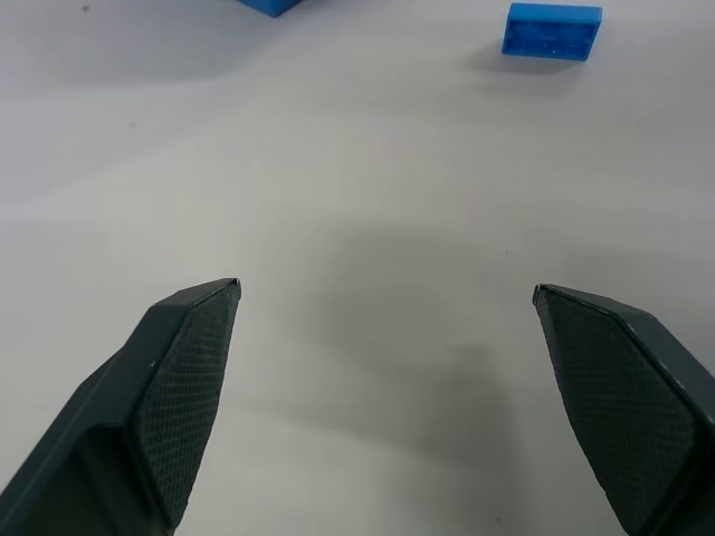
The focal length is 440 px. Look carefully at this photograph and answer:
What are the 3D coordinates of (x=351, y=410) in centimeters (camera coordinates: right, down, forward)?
(-0.1, 3.4, 10.6)

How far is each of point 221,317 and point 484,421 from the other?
0.206 feet

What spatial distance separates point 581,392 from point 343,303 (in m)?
0.062

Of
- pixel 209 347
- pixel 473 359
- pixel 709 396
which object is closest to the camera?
pixel 709 396

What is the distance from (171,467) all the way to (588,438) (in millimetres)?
70

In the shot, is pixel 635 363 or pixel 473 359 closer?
pixel 635 363

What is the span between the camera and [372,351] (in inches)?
4.51

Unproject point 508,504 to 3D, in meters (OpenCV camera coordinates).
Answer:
(0.031, 0.047, 0.088)

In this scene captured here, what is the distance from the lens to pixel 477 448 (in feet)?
0.320

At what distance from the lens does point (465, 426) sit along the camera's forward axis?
0.101m

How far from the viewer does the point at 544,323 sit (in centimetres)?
9.6

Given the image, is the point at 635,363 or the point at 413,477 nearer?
the point at 635,363

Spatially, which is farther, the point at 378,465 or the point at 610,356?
the point at 378,465

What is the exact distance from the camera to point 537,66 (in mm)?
167

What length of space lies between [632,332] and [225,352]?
7.4cm

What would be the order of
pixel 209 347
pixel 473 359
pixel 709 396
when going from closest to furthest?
pixel 709 396, pixel 209 347, pixel 473 359

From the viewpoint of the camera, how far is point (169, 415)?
6.6 cm

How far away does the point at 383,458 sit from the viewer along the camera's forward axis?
100 millimetres

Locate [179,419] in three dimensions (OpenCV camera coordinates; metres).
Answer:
(-0.028, 0.024, 0.069)

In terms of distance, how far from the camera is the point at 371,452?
0.330 feet

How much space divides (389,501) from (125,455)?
0.058m

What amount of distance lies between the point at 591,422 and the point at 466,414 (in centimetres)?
3.1

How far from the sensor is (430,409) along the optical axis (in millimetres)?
105
